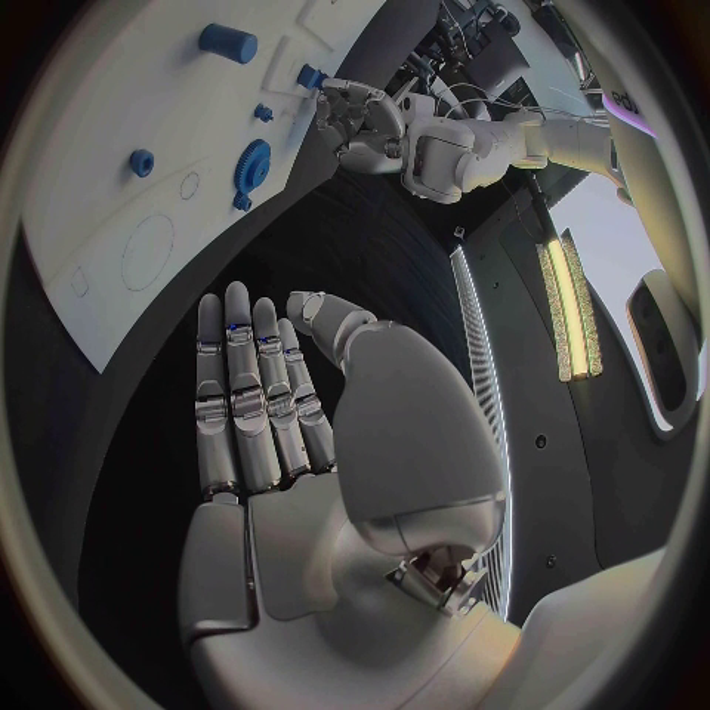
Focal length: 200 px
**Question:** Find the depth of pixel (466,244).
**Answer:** 261.6cm

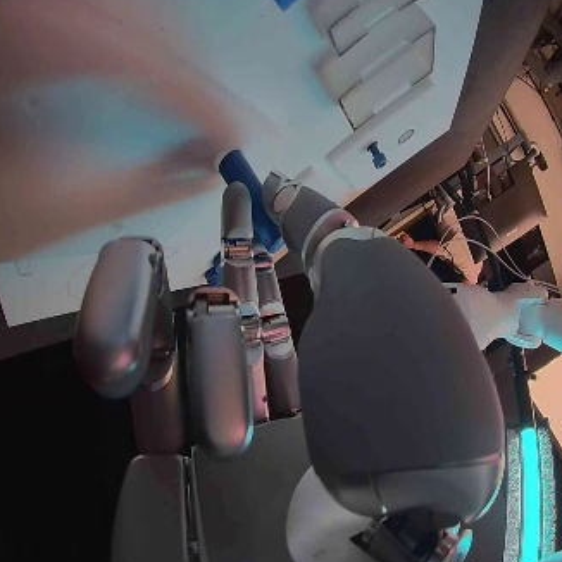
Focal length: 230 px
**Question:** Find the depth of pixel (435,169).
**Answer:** 41.8cm

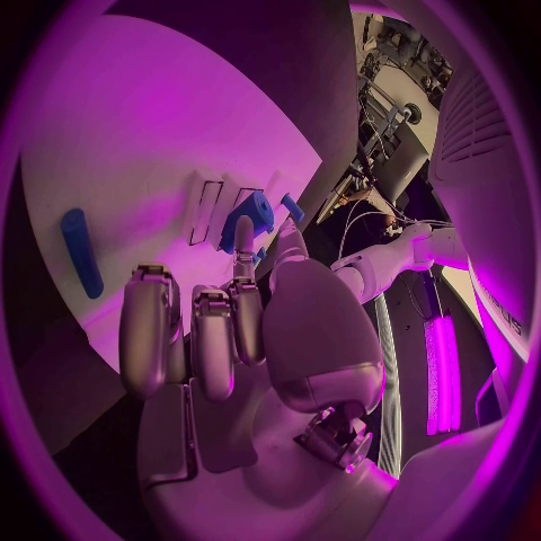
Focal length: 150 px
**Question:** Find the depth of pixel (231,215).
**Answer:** 13.9cm

